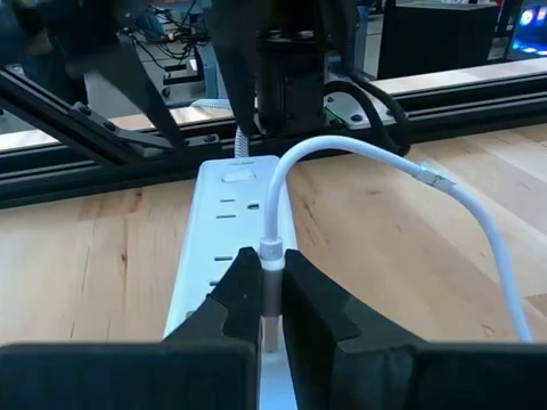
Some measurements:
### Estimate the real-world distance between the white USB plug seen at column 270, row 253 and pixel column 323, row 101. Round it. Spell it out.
eight inches

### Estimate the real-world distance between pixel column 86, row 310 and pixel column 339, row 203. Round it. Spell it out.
six inches

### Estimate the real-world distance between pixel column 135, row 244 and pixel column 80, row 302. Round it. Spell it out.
two inches

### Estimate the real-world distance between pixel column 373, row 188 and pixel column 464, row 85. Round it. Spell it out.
eight inches

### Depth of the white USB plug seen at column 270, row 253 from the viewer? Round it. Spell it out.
four inches

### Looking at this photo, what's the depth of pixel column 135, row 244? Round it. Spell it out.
eight inches

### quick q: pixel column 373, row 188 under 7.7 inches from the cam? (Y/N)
N

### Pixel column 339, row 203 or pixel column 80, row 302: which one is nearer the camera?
pixel column 80, row 302

